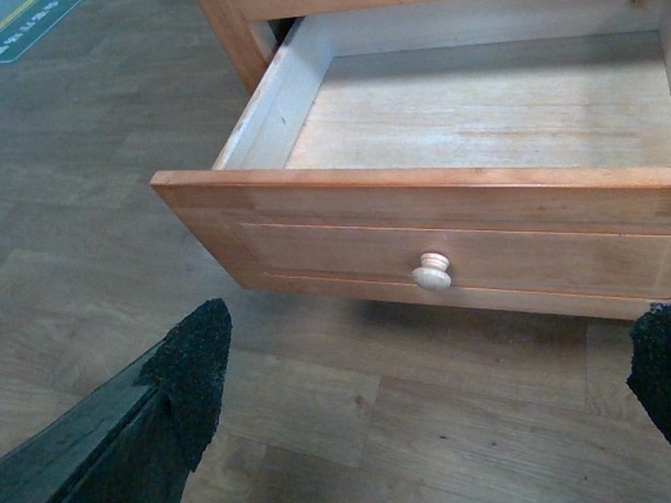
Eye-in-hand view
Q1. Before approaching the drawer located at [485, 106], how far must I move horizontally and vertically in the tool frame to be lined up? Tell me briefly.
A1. Go 8 centimetres right and 9 centimetres down.

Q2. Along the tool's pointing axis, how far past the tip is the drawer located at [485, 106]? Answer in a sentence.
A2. The approach depth from the fingertips to the drawer located at [485, 106] is about 37 centimetres.

